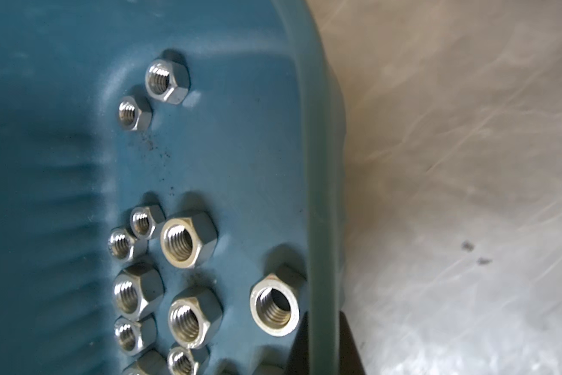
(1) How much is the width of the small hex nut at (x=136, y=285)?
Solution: A grasp on the small hex nut at (x=136, y=285) requires a jaw opening of about 2.7 centimeters.
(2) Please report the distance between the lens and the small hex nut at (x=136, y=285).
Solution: The small hex nut at (x=136, y=285) lies at roughly 15.1 centimeters from the camera.
